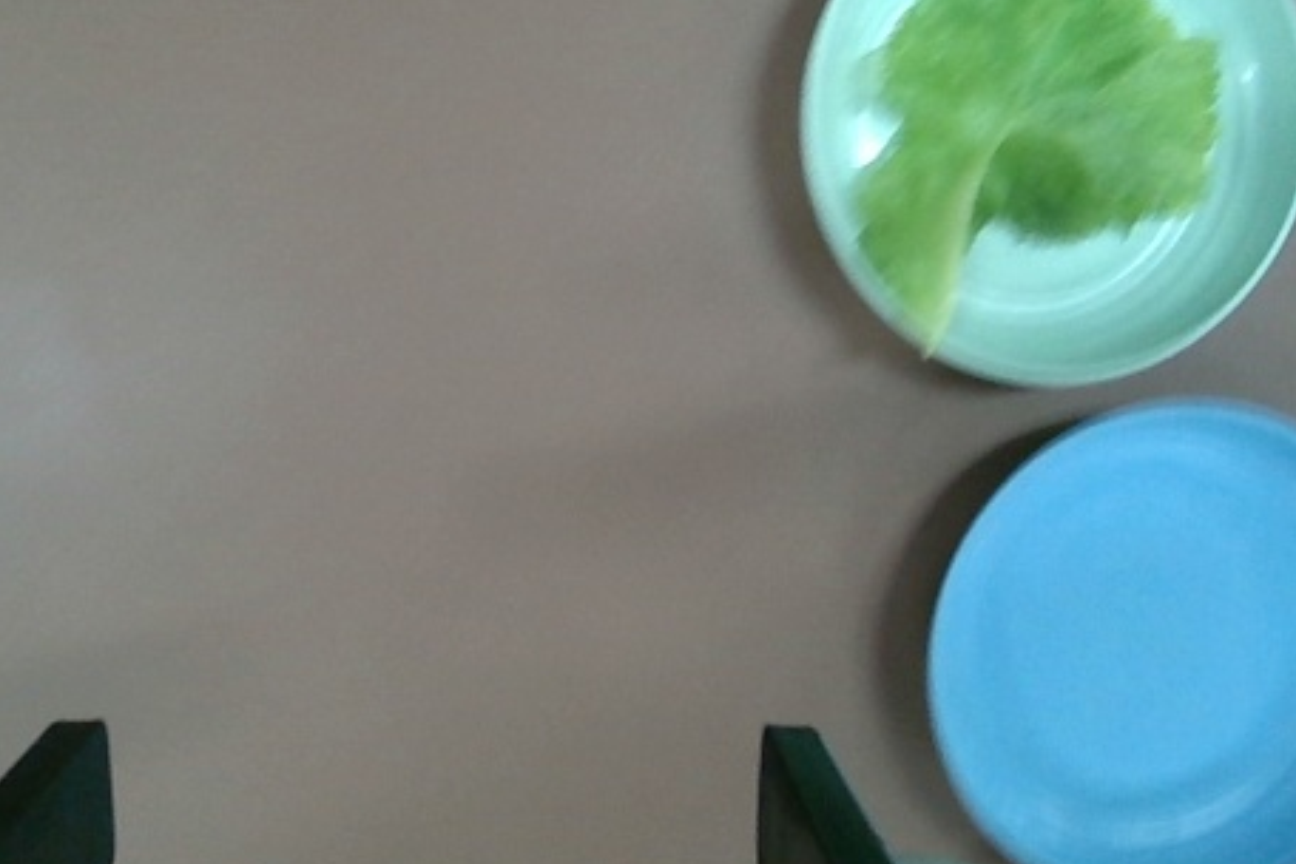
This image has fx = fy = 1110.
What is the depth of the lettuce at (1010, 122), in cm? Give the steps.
Physical size ≈ 14.4 cm
Endpoints: (857, 205), (1180, 31)
Size in the image = √((1180 − 857)² + (205 − 31)²) = 367 px
Depth = focal length × physical size / size in the image = 1110 × 14.4 / 367 = 43.6 cm
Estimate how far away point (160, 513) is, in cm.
42.2
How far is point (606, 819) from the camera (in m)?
0.439
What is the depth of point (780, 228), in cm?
43.4
